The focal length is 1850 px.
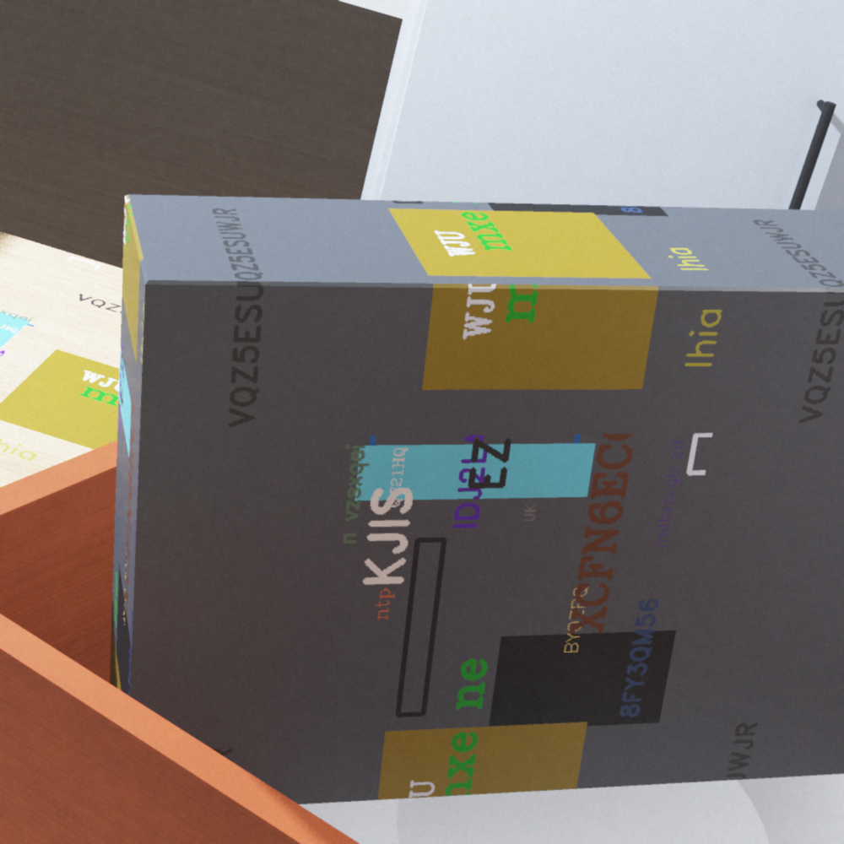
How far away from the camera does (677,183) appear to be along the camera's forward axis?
1.804m

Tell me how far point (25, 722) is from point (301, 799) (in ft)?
0.271

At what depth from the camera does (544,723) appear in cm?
51.4

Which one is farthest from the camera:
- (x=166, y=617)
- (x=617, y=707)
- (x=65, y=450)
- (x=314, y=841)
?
(x=65, y=450)

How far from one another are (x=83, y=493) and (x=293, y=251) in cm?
13.2

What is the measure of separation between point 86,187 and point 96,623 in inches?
113.03

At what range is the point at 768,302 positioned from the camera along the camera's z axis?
1.544 feet

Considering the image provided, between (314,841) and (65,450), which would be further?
(65,450)

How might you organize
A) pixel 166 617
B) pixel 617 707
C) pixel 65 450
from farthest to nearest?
pixel 65 450 → pixel 617 707 → pixel 166 617

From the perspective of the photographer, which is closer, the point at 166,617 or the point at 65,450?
the point at 166,617

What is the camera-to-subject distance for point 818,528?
0.505 metres

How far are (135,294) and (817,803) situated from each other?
0.264 meters

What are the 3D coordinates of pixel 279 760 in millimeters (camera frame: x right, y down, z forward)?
(-38, 92, 500)

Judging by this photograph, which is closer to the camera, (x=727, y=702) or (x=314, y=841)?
(x=314, y=841)

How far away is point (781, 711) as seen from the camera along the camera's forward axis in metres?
0.531

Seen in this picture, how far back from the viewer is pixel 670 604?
1.659ft

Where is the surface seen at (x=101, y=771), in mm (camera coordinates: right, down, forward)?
(-79, 87, 458)

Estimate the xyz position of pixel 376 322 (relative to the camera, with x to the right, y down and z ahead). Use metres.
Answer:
(-0.011, -0.024, 0.449)

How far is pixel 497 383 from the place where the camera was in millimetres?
464

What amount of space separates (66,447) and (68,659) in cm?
34.8

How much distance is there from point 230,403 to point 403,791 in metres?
0.131

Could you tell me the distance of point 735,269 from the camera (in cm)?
47.9

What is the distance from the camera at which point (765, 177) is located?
180.3 cm
